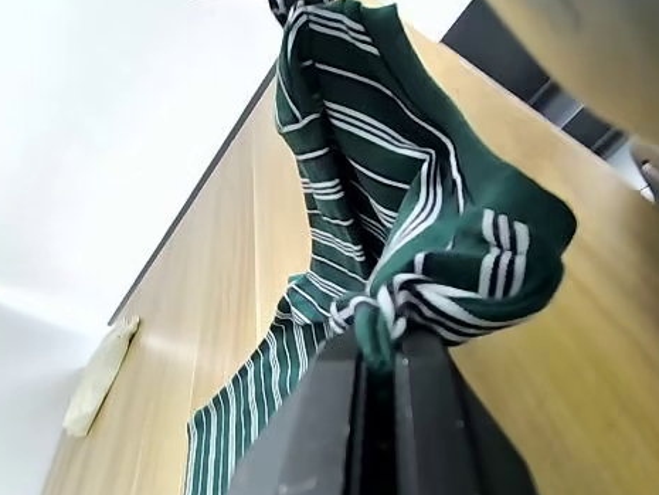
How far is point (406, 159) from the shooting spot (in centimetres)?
14.5

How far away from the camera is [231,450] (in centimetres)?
33.7

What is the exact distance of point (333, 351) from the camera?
0.267 ft

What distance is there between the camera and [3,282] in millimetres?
981

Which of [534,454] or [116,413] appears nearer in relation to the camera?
[534,454]

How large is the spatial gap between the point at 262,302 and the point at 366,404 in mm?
377

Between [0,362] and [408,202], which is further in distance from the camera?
[0,362]

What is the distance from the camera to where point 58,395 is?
0.899 m

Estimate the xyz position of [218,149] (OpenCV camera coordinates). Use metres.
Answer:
(-0.225, -0.200, 0.938)

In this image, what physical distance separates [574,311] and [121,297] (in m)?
1.070

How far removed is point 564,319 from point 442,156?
10.6cm

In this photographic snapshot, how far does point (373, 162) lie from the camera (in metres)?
0.163

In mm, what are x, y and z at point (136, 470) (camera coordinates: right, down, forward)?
(-221, 257, 501)

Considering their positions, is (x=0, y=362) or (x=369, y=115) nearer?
(x=369, y=115)

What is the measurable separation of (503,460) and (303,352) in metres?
0.263

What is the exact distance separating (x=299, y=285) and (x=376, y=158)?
0.179 metres

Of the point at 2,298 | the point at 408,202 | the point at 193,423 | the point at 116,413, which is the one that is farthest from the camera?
the point at 2,298

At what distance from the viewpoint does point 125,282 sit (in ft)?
3.450

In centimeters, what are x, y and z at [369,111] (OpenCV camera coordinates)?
(1.5, -4.9, 15.8)

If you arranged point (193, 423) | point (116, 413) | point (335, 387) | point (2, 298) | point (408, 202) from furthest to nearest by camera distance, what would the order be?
1. point (2, 298)
2. point (116, 413)
3. point (193, 423)
4. point (408, 202)
5. point (335, 387)

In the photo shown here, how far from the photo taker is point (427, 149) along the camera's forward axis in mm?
136

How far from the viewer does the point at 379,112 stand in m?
0.157
